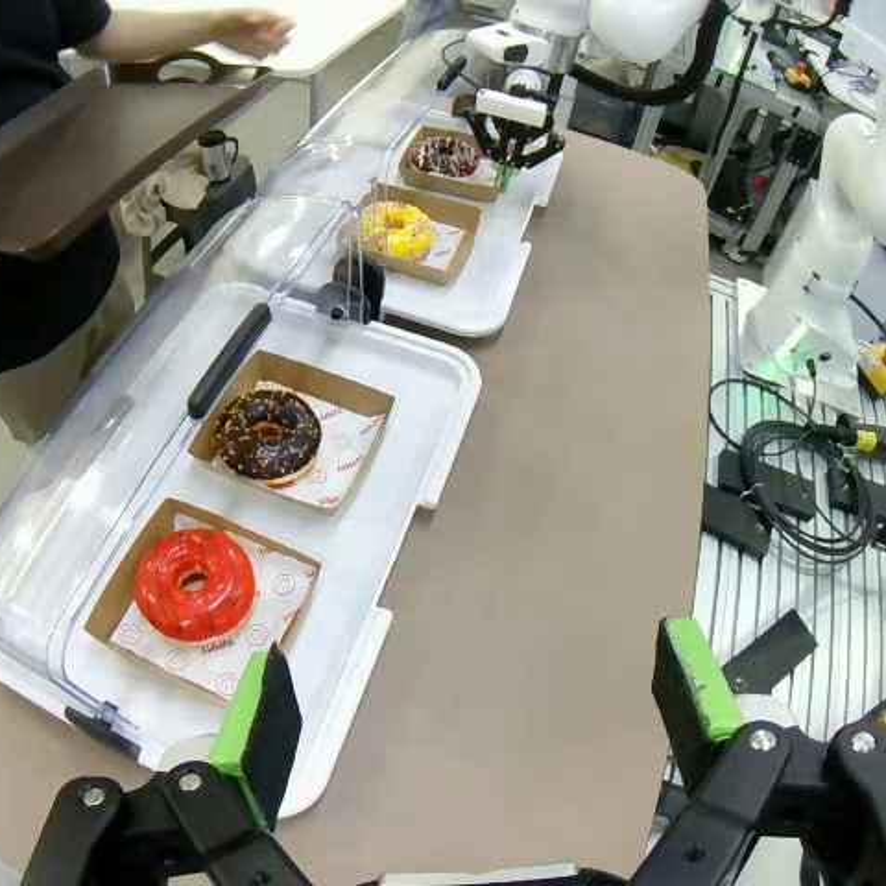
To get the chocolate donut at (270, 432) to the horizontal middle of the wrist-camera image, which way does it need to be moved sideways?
right

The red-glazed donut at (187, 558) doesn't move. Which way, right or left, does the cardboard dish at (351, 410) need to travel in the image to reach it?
left

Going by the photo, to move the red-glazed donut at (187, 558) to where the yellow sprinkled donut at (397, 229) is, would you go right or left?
right

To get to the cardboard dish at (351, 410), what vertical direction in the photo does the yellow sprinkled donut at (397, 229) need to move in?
down

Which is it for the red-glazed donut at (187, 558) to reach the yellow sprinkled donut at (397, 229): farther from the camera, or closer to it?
farther

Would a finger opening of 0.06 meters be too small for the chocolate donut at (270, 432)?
yes

